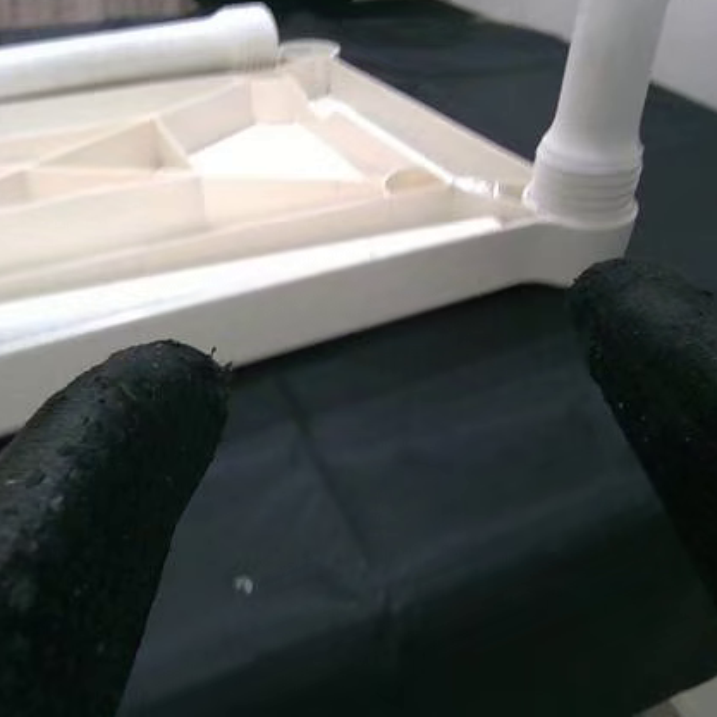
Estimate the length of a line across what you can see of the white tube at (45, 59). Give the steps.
Real size ≈ 3.1 cm
Edges: (43, 42), (50, 91)
Size in the image = √((50 − 43)² + (91 − 42)²) = 49 px
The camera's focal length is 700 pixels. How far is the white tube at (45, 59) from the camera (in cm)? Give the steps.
Distance from the camera = focal length × real size ÷ size in the image = 700 × 3.1 ÷ 49 = 44.3 cm
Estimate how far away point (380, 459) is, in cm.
22.3
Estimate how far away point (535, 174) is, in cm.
29.9
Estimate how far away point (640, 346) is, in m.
0.08
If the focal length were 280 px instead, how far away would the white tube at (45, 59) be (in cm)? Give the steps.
Distance from the camera = focal length × real size ÷ size in the image = 280 × 3.1 ÷ 49 = 17.7 cm
